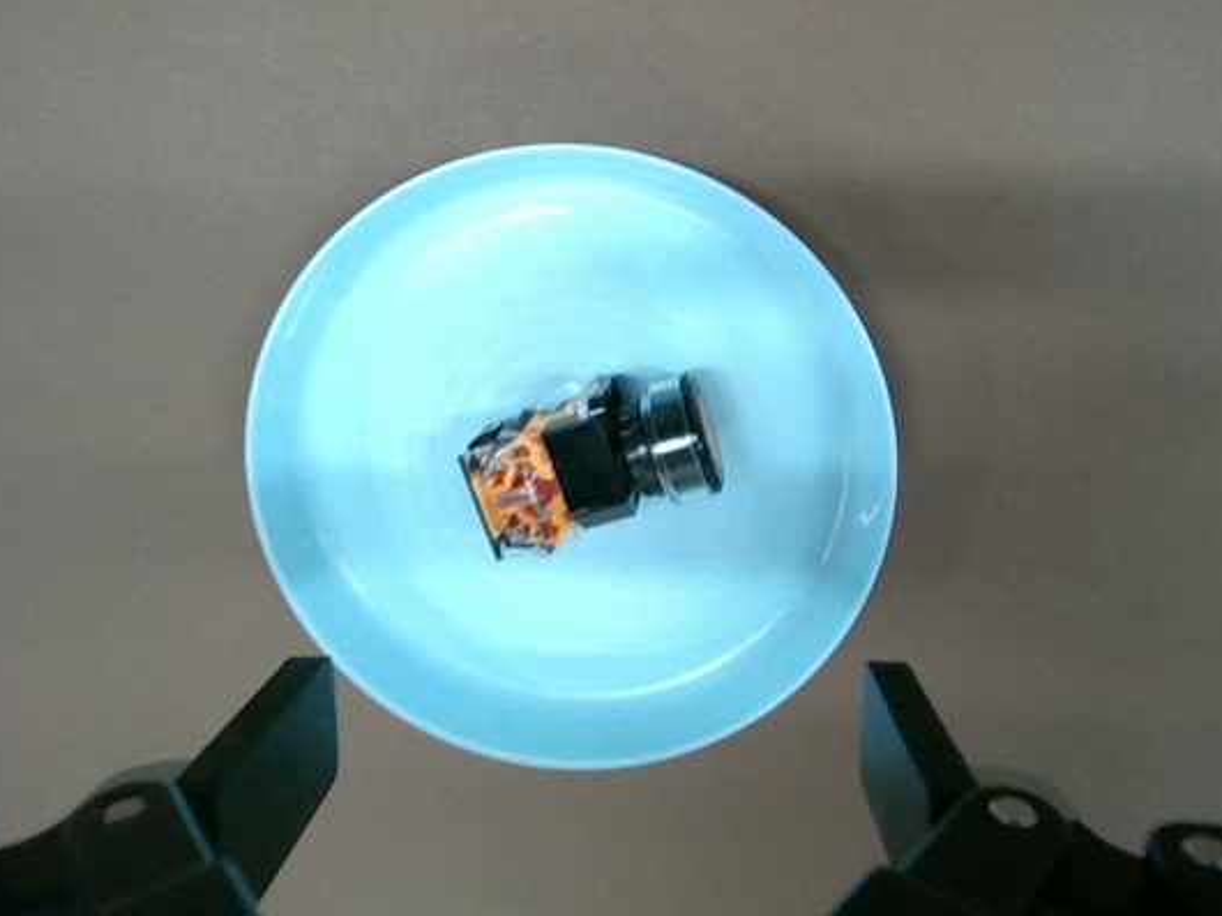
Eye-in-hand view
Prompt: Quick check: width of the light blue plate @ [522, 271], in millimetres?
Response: 184 millimetres

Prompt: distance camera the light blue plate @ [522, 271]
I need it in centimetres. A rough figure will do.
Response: 26 centimetres

